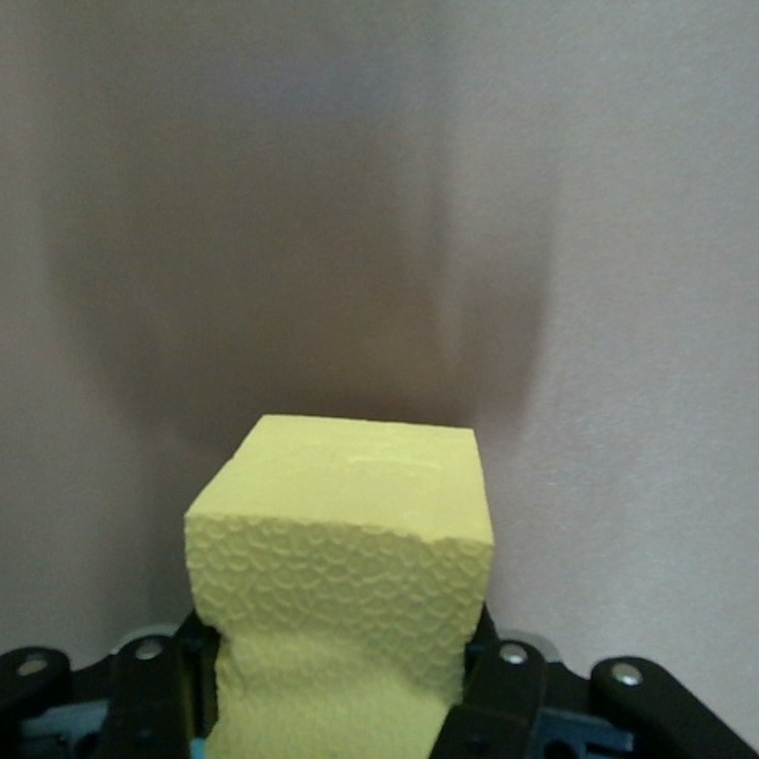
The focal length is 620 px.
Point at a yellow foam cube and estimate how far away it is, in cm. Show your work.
Location: (339, 538)
Endpoints: (192, 587), (486, 587)
Size in the image = 486 - 192 = 294 px
True size ≈ 5.8 cm
Depth = focal length × true size / size in the image = 620 × 5.8 / 294 = 12.2 cm
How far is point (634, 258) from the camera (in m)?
0.164
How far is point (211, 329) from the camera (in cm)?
18.4
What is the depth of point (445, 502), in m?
0.125
